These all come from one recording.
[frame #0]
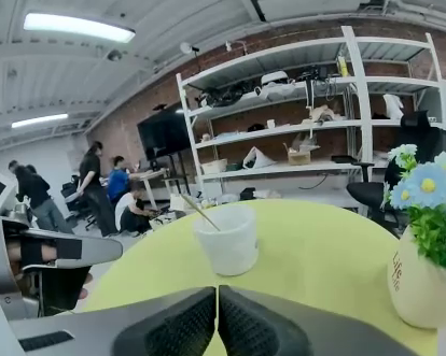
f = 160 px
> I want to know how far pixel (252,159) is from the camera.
~2.20 m
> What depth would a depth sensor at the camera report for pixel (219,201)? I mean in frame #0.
~2.32 m
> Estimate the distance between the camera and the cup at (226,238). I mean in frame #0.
~0.22 m
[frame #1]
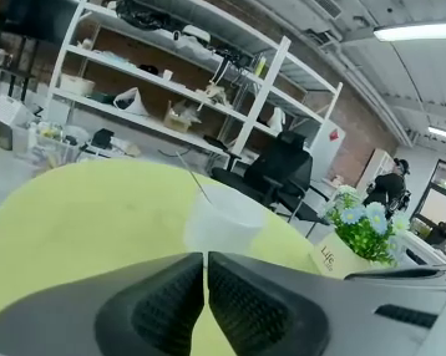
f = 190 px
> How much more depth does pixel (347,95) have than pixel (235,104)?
~0.72 m
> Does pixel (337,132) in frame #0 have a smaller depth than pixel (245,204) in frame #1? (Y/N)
N
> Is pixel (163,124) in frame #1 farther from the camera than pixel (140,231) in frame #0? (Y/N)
N
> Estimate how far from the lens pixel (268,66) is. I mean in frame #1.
~2.29 m
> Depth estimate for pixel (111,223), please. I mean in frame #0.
~2.40 m
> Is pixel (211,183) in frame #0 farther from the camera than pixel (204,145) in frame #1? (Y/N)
Y
